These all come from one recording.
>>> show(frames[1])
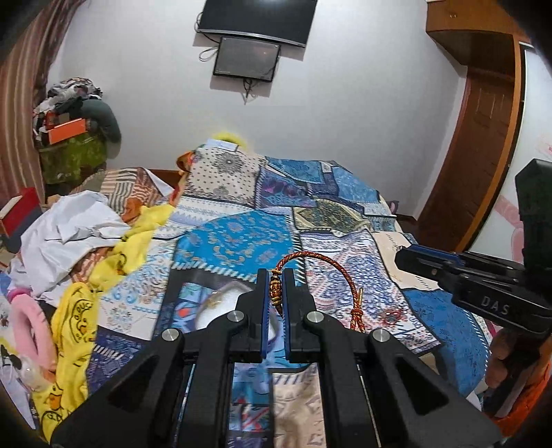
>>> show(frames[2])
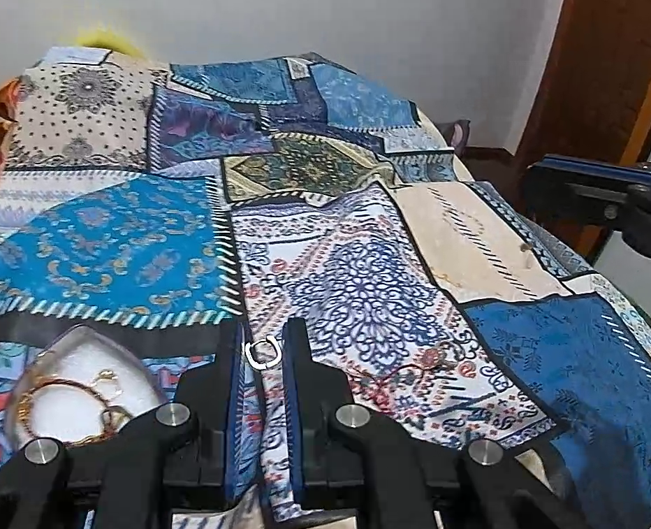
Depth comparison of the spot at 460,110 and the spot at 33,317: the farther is the spot at 460,110.
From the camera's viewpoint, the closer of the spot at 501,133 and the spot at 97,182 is the spot at 97,182.
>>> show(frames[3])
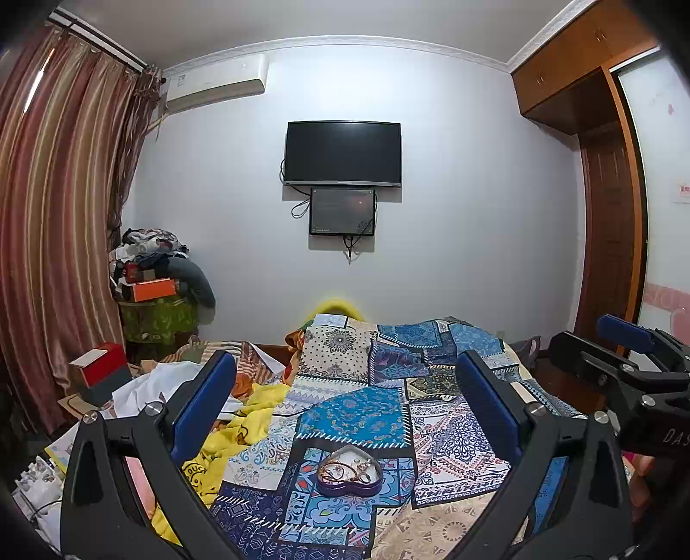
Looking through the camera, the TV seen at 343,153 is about 151.0 cm away.
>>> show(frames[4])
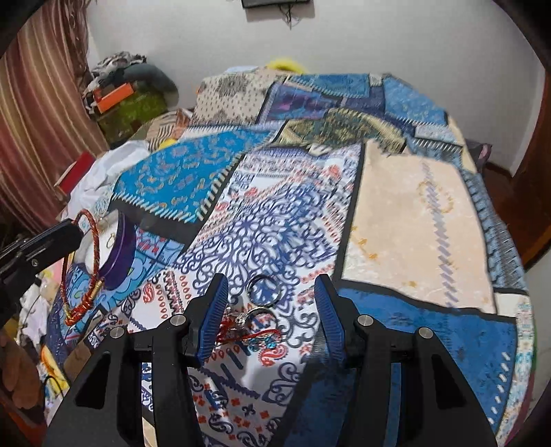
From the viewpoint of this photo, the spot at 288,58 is 101.8 cm away.
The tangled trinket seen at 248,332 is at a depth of 11.9 cm.
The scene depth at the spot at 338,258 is 14.7 cm.
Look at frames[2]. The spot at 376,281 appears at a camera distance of 32.0 cm.
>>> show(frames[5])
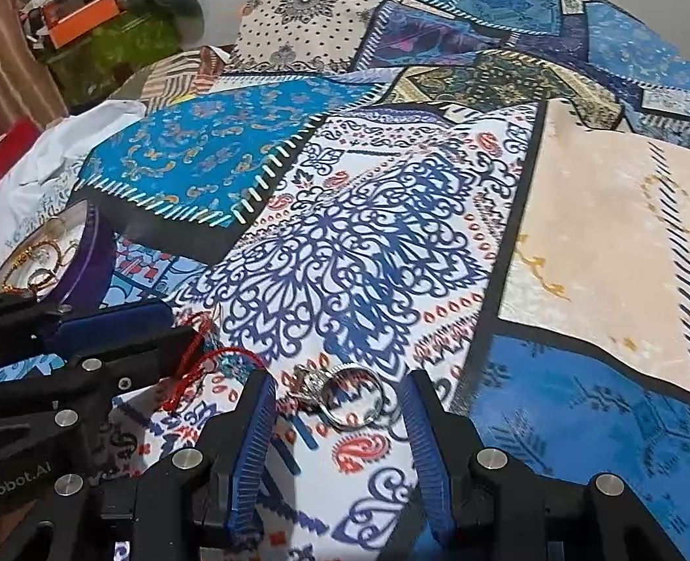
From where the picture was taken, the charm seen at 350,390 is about 12.6 cm away.
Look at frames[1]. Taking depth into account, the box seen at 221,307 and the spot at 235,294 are 2.8 cm apart.
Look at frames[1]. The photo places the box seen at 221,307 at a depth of 24.5 cm.
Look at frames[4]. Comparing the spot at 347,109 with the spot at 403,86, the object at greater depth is the spot at 403,86.
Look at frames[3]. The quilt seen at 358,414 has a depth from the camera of 50.5 cm.
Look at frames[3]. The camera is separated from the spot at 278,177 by 159.9 cm.
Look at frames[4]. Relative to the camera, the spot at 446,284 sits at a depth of 12.5 cm.
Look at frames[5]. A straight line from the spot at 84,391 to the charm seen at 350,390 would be 8.4 cm long.
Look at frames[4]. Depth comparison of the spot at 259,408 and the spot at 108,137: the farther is the spot at 108,137.
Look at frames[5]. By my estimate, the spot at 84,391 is 9.9 cm from the camera.
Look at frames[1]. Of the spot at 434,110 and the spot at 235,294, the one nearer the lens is the spot at 235,294.
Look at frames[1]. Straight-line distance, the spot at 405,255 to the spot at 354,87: 161.0 cm.
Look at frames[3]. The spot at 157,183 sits 159.0 cm from the camera.
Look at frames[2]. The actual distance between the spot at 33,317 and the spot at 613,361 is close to 46.9 cm.
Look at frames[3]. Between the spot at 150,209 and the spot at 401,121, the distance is 197.7 cm.
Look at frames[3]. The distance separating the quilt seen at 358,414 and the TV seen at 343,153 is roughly 145.6 cm.
